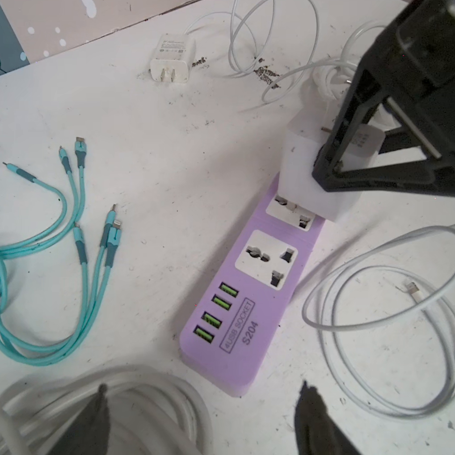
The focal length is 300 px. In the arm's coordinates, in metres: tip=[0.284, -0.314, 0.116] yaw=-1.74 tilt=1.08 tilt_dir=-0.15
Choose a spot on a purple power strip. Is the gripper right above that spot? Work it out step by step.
Purple power strip: at (225, 338)
Going straight down, the gripper lands at: (203, 433)
Offset right in the picture ≈ 0.015 m
Offset up in the picture ≈ 0.044 m
Picture right, in the arm's axes = (cos(yaw), sin(yaw)) = (cos(-1.74), sin(-1.74)) = (-0.168, -0.986)
Picture up, in the arm's axes = (-sin(yaw), cos(yaw)) = (0.986, -0.168)
Move = offset right × picture right + offset up × picture up = 0.015 × (-0.168, -0.986) + 0.044 × (0.986, -0.168) = (0.041, -0.022) m
Target = tip + move = (0.284, -0.314) + (0.041, -0.022) = (0.325, -0.336) m
Distance to move = √(0.041² + (-0.022)²) = 0.047 m
Lined up (within 0.02 m)? 0.047 ≥ 0.02, so no
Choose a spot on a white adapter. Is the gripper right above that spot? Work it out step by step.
White adapter: at (171, 60)
Going straight down, the gripper lands at: (203, 433)
Offset right in the picture ≈ -0.029 m
Offset up in the picture ≈ 0.346 m
Picture right, in the arm's axes = (cos(yaw), sin(yaw)) = (cos(-1.74), sin(-1.74)) = (-0.168, -0.986)
Picture up, in the arm's axes = (-sin(yaw), cos(yaw)) = (0.986, -0.168)
Move = offset right × picture right + offset up × picture up = -0.029 × (-0.168, -0.986) + 0.346 × (0.986, -0.168) = (0.346, -0.030) m
Target = tip + move = (0.284, -0.314) + (0.346, -0.030) = (0.630, -0.344) m
Distance to move = √(0.346² + (-0.030)²) = 0.347 m
Lined up (within 0.02 m)? 0.347 ≥ 0.02, so no
